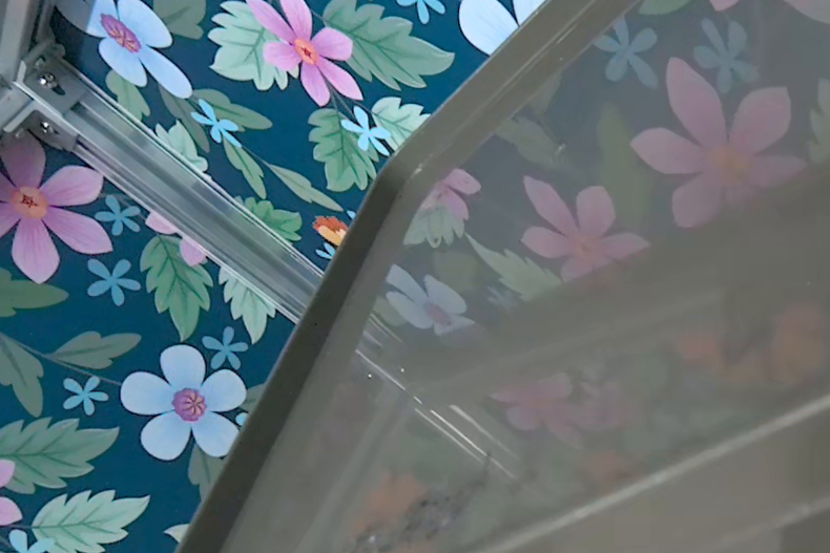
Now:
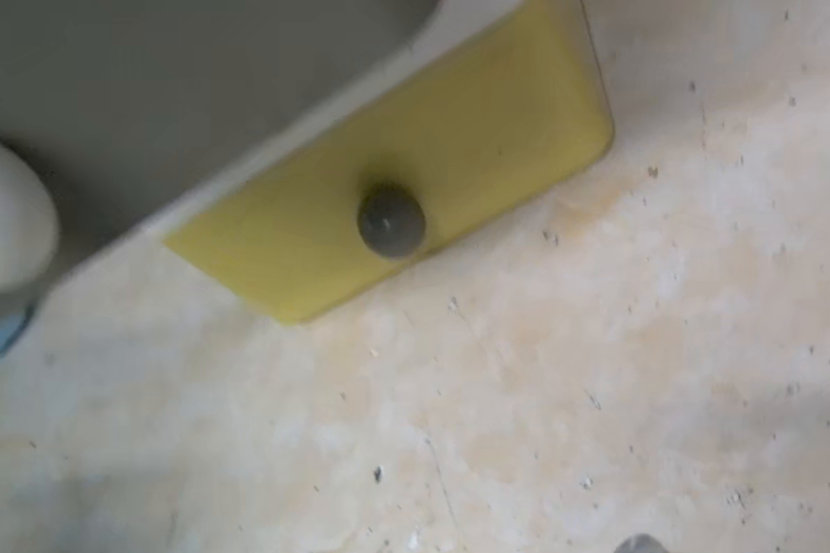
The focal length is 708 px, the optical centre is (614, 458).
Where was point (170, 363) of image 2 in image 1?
out of view
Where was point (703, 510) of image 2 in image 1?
out of view
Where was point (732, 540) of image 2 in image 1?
out of view
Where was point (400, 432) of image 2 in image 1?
out of view
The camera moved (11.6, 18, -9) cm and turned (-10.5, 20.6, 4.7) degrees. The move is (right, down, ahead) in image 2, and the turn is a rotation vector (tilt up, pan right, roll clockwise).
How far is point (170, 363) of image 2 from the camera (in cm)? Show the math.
Match in image 1: out of view, so can't triangulate
Estimated depth ≈ 40.8 cm
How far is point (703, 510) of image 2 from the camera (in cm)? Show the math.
Match in image 1: out of view, so can't triangulate
Estimated depth ≈ 24.0 cm
